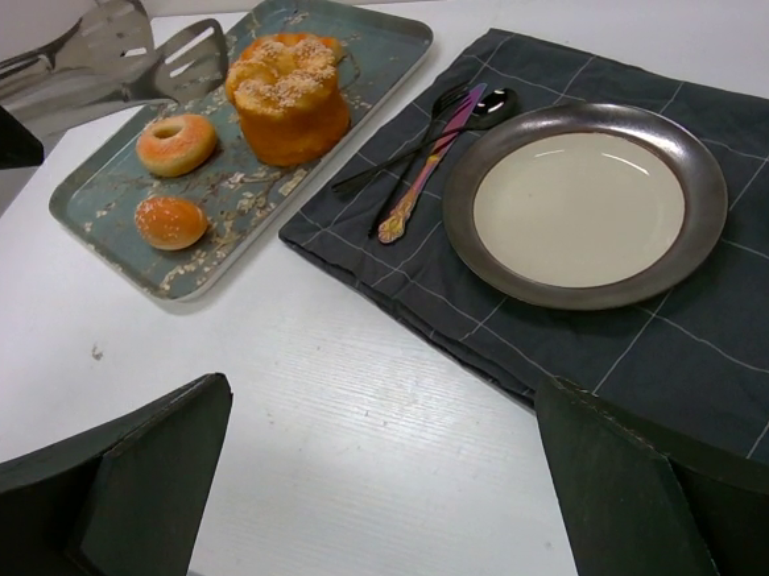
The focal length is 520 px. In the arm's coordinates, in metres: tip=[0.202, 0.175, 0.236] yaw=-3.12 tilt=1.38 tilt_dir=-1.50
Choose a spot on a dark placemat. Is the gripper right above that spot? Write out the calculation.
Dark placemat: at (705, 359)
Where the gripper would land: (473, 516)
Offset right in the picture ≈ 0.169 m
Offset up in the picture ≈ 0.096 m
Picture right, in the arm's axes = (cos(yaw), sin(yaw)) = (cos(-3.12), sin(-3.12)) = (-1.000, -0.022)
Picture up, in the arm's axes = (-sin(yaw), cos(yaw)) = (0.022, -1.000)
Move = offset right × picture right + offset up × picture up = 0.169 × (-1.000, -0.022) + 0.096 × (0.022, -1.000) = (-0.167, -0.100) m
New position = tip + move = (0.202, 0.175) + (-0.167, -0.100) = (0.035, 0.075) m
Distance to move = √((-0.167)² + (-0.100)²) = 0.195 m
Lined up (within 0.02 m)? 0.195 ≥ 0.02, so no
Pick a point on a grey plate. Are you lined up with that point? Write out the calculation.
Grey plate: at (698, 174)
Where the gripper would land: (473, 516)
Offset right in the picture ≈ 0.202 m
Offset up in the picture ≈ 0.245 m
Picture right, in the arm's axes = (cos(yaw), sin(yaw)) = (cos(-3.12), sin(-3.12)) = (-1.000, -0.022)
Picture up, in the arm's axes = (-sin(yaw), cos(yaw)) = (0.022, -1.000)
Move = offset right × picture right + offset up × picture up = 0.202 × (-1.000, -0.022) + 0.245 × (0.022, -1.000) = (-0.197, -0.249) m
New position = tip + move = (0.202, 0.175) + (-0.197, -0.249) = (0.005, -0.074) m
Distance to move = √((-0.197)² + (-0.249)²) = 0.318 m
Lined up (within 0.02 m)? 0.318 ≥ 0.02, so no
